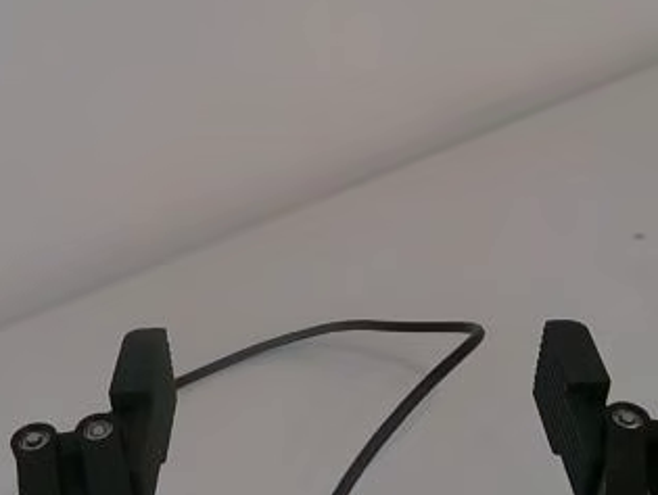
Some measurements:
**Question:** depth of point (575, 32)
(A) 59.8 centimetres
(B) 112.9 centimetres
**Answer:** A

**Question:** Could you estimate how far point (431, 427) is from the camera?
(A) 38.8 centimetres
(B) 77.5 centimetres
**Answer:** A

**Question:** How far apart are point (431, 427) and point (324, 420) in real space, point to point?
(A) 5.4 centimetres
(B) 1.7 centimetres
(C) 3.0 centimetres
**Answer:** A

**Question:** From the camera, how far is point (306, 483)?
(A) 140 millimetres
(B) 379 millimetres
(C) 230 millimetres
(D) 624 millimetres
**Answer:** B

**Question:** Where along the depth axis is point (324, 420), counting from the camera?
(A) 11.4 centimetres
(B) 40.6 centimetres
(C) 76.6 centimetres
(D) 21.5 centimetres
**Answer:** B

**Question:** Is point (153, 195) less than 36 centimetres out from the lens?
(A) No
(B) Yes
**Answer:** A

